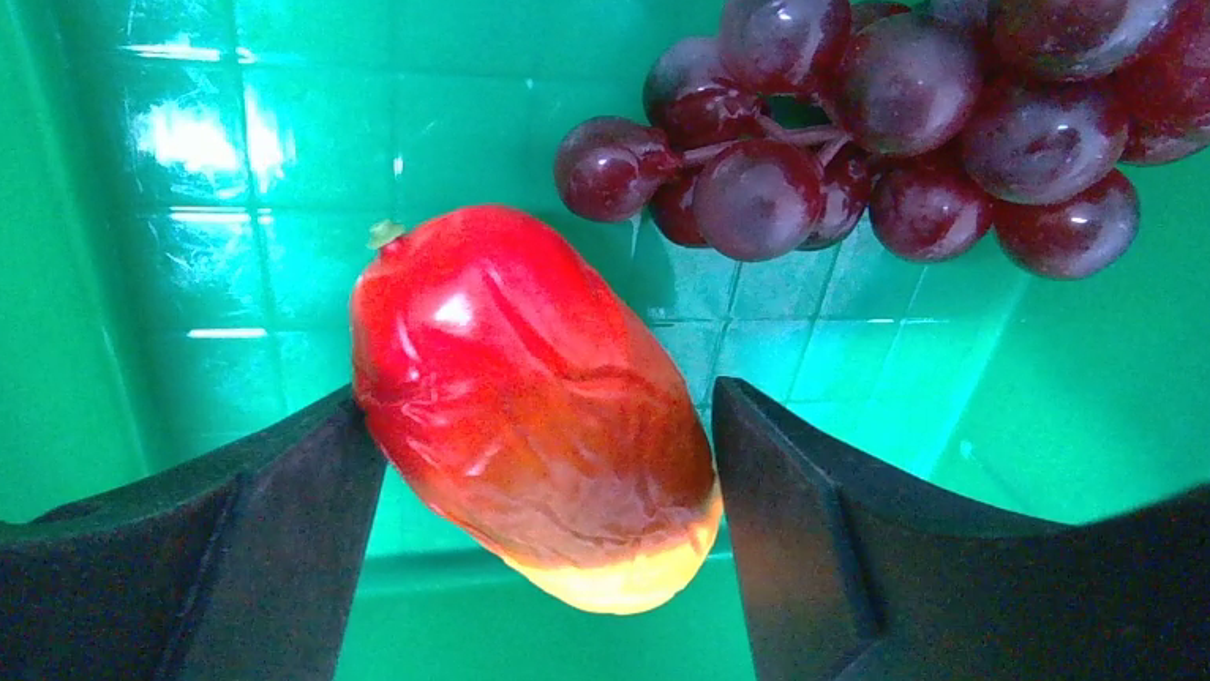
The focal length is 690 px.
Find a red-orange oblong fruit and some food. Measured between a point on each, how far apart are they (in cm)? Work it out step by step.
Red-orange oblong fruit: pixel (523, 392), depth ≈ 10.9 cm
Food: pixel (1029, 81), depth ≈ 9.5 cm
Offset in the image plane ≈ 8.5 cm
Depth offset = 10.9 - 9.5 = 1.4 cm
Total distance = sqrt(offset in the image plane^2 + depth offset^2) = sqrt(8.5^2 + 1.4^2) = 8.6 cm
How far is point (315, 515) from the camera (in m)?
0.10
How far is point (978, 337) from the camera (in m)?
0.19
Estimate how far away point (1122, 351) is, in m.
0.16
